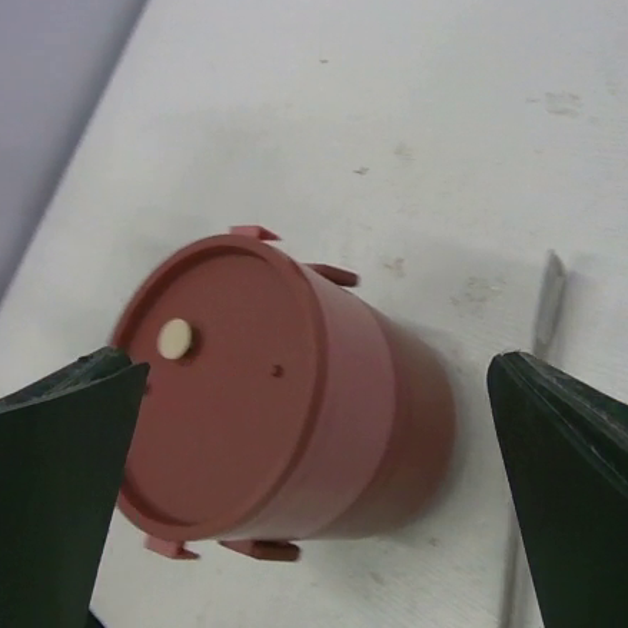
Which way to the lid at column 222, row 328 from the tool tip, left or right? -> Left.
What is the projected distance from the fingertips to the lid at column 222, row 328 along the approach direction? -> 3.9 in.
